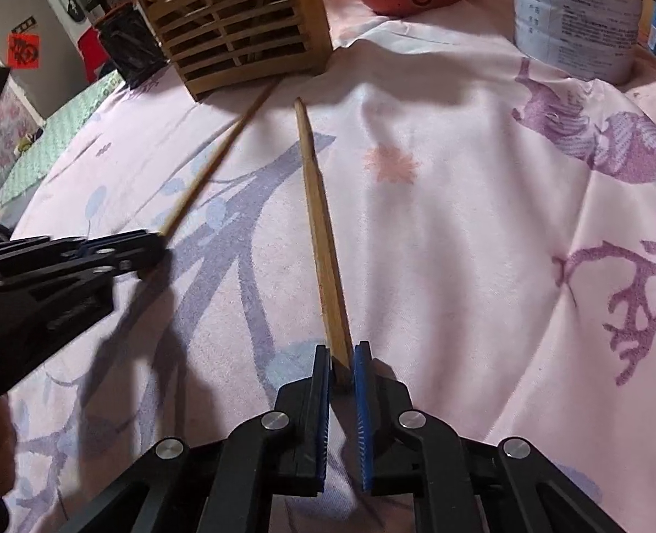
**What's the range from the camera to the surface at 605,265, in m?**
0.115

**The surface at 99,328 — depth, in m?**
0.173

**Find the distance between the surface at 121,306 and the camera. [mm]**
176

